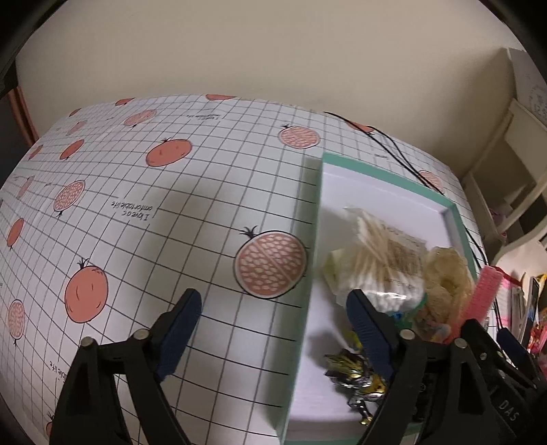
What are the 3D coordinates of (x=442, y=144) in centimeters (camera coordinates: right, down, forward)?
(41.4, -22.2, 35.0)

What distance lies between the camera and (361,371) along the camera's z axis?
0.364ft

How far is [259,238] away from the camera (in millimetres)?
201

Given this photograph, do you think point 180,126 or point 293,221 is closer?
point 293,221

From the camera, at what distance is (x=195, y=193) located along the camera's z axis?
8.76 inches

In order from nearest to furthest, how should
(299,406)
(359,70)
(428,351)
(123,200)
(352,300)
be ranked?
1. (428,351)
2. (352,300)
3. (299,406)
4. (123,200)
5. (359,70)

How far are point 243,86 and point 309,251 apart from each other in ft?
1.310

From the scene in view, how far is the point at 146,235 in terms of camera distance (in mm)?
189

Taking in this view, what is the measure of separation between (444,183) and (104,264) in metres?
0.557

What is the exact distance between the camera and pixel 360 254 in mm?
139

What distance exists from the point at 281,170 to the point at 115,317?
0.808ft

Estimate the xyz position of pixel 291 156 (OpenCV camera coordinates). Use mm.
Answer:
(25, -108, 272)

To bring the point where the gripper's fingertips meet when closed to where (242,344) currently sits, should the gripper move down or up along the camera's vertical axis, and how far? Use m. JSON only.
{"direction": "down", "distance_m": 0.051}

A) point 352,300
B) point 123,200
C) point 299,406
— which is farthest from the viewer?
point 123,200

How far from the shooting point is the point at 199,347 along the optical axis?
0.143 metres

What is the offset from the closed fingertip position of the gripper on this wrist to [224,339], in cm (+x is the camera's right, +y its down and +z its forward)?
(-3.8, 4.7, 1.9)

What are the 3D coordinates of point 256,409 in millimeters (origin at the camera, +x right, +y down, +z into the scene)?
(-12, 134, 121)

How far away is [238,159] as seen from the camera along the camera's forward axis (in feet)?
0.847

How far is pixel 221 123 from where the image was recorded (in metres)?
0.305

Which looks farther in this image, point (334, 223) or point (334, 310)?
point (334, 223)

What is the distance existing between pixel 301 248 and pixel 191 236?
4.22 inches

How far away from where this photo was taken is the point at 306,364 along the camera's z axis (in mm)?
143

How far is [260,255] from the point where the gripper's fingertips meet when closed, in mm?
65

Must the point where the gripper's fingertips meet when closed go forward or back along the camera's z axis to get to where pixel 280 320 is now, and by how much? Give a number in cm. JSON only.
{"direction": "forward", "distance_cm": 3.2}

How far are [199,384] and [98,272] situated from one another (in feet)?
0.489

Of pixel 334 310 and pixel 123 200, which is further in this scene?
pixel 123 200

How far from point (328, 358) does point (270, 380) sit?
49 millimetres
